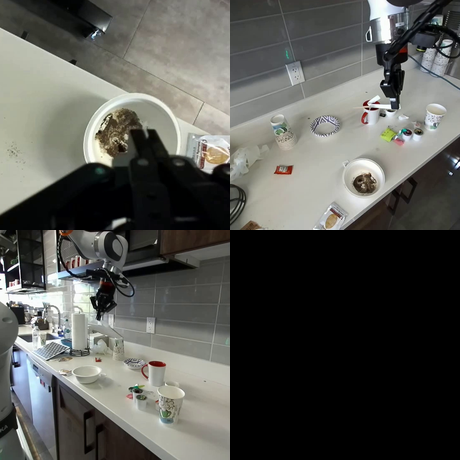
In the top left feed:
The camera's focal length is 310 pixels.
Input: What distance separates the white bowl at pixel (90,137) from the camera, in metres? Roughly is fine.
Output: About 0.45m.
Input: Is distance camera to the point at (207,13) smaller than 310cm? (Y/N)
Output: Y.
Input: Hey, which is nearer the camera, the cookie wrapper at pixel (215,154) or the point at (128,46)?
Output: The cookie wrapper at pixel (215,154).
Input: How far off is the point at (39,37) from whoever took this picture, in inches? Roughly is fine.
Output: About 51in.
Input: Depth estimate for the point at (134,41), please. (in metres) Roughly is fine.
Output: About 1.41m.
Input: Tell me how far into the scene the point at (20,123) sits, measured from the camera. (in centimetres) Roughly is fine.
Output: About 47cm.
